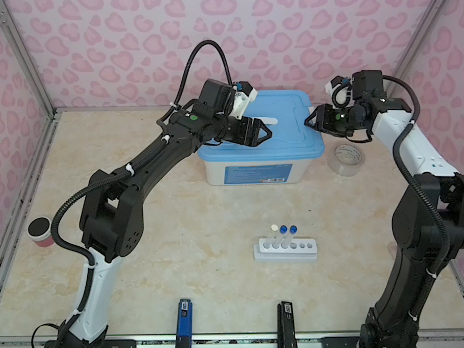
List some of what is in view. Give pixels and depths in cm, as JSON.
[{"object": "cork stoppered test tube", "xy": [274, 228], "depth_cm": 76.9}, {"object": "blue plastic bin lid", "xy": [285, 112], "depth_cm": 96.6}, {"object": "clear tape roll", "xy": [346, 160], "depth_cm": 108.1}, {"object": "white test tube rack", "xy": [299, 249], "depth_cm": 85.8}, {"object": "white plastic storage bin", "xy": [218, 172], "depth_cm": 96.9}, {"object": "pink jar black lid", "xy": [38, 230], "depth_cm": 88.5}]
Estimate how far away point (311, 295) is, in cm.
83.4
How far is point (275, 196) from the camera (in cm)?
100.9
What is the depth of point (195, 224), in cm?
95.8
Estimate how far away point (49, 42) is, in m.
1.06
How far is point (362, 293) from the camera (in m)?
0.84
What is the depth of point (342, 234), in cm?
93.1
